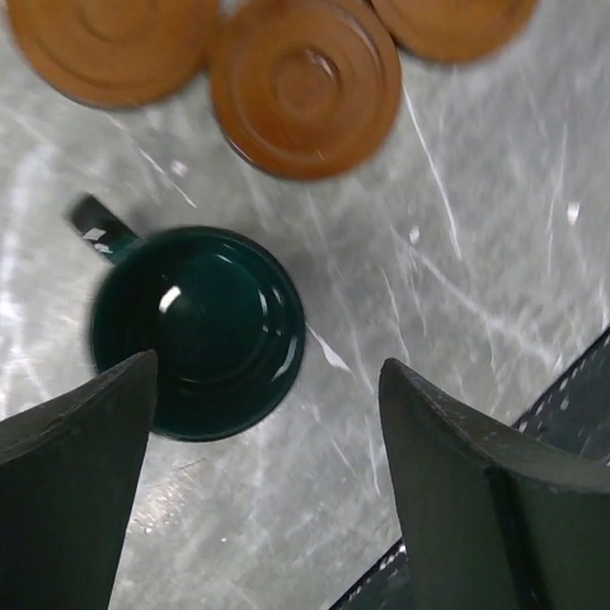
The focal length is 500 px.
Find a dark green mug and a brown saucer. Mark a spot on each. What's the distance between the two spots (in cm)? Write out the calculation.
Dark green mug: pixel (200, 295), depth ≈ 27.7 cm
Brown saucer: pixel (304, 70), depth ≈ 27.6 cm
Gap across the image ≈ 13.8 cm
Depth gap = 27.7 - 27.6 = 0.1 cm
Total distance = sqrt(gap across the image^2 + depth gap^2) = sqrt(13.8^2 + 0.1^2) = 13.8 cm
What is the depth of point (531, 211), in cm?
30.8
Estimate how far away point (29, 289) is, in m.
0.270
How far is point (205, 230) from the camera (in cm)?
19.9
